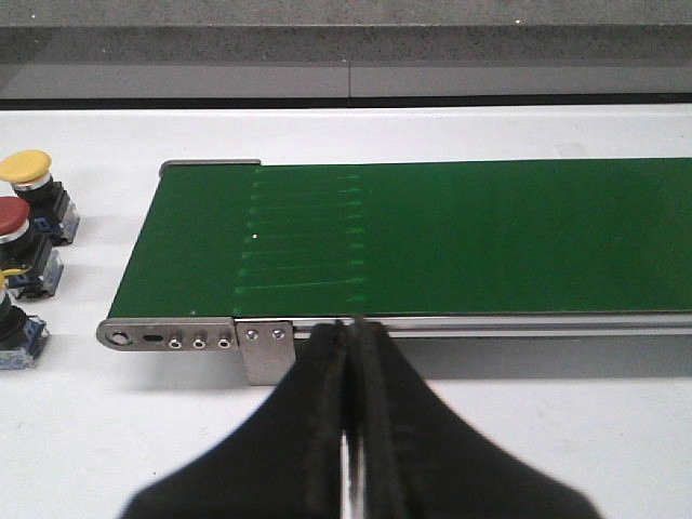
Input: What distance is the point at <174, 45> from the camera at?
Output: 55.4 centimetres
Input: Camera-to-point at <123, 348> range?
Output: 32.4 centimetres
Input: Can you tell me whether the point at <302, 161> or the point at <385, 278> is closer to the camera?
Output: the point at <385, 278>
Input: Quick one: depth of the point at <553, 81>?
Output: 59.2 centimetres
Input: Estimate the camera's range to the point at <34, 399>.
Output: 35.6 centimetres
